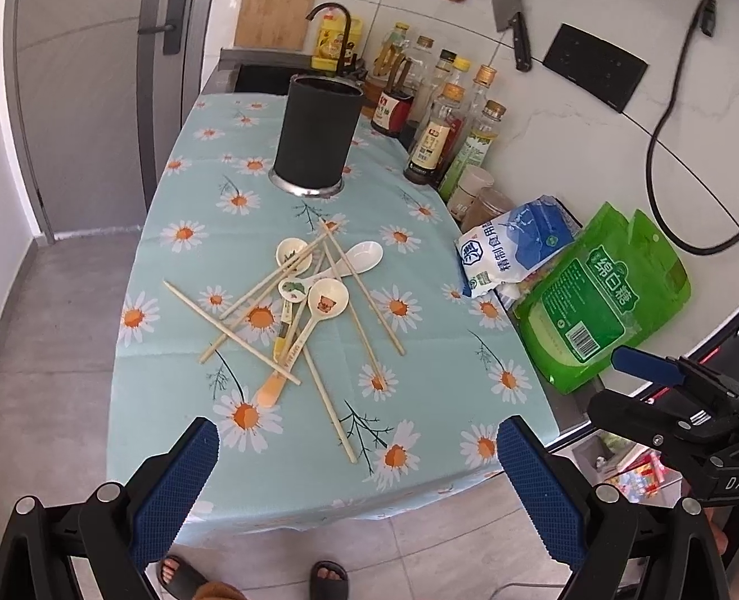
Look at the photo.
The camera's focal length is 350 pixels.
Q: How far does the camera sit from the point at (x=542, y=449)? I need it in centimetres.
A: 8.4
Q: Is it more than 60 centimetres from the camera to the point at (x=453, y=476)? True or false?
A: False.
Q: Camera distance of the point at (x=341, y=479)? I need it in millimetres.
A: 258
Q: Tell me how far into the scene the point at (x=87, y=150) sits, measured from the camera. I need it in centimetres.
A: 102.4
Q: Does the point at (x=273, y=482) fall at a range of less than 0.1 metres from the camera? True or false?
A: False.
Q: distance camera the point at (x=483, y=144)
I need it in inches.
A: 20.3
